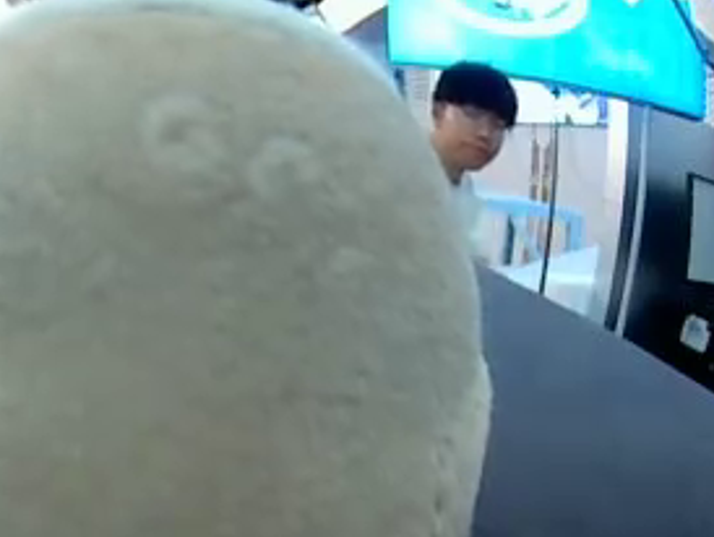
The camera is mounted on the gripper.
Is the point at x=285, y=407 farther from the camera than the point at x=598, y=499, or is it the other way around? Reply in plain English.
Looking at the point at x=285, y=407 and the point at x=598, y=499, the one further back is the point at x=598, y=499.
Distance of the point at x=642, y=423 from the lens? Roughly is fine. Reply in plain English.
Along the camera's viewing axis, the point at x=642, y=423 is 28 cm out.
What distance is the point at x=538, y=462 from the camera at? Roughly is fine. Reply in plain English.
Relative to the camera, the point at x=538, y=462 sits at a depth of 23 cm.
